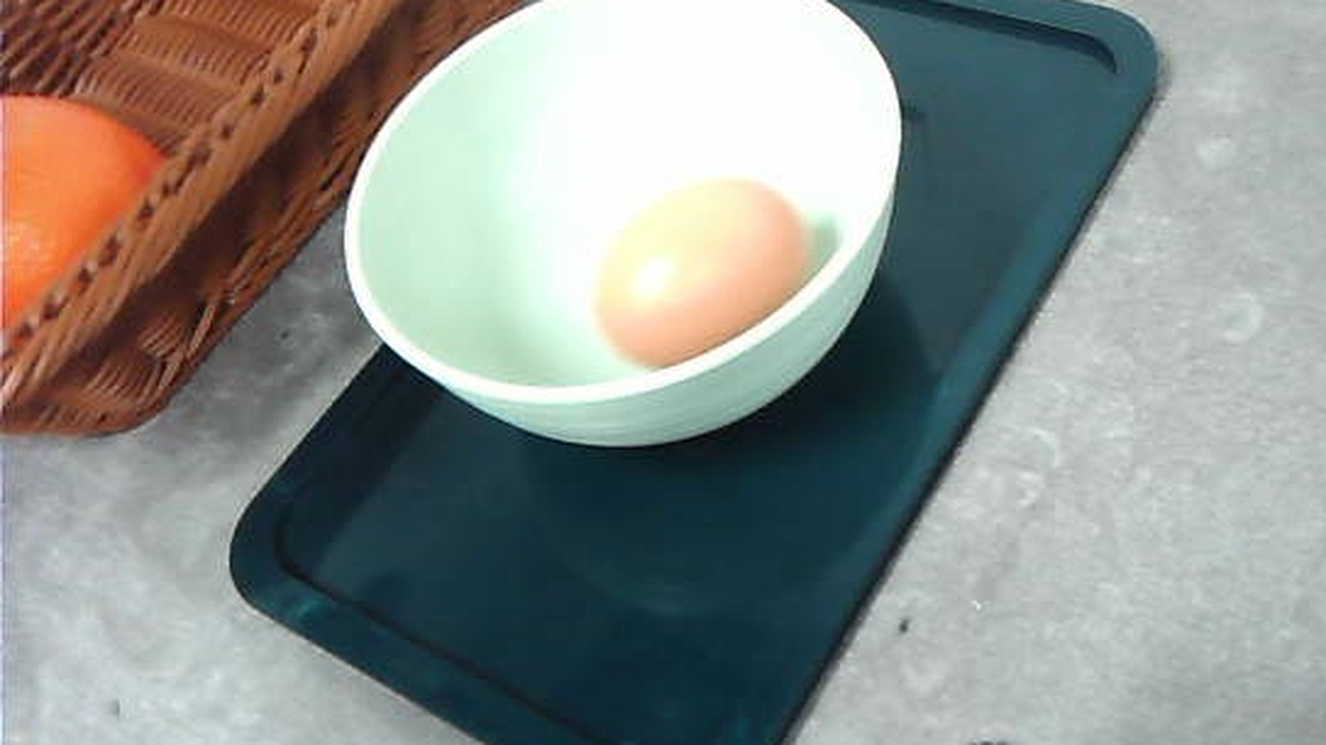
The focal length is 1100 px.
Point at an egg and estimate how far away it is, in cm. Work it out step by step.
Pixel: (702, 269)
Edge pixels: (596, 317), (802, 214)
Size in the image = √((802 - 596)² + (317 - 214)²) = 230 px
Actual size ≈ 5.7 cm
Depth = focal length · actual size / size in the image = 1100 · 5.7 / 230 = 27.3 cm
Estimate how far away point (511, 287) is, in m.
0.297
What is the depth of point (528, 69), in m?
0.290
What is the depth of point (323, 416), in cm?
32.1
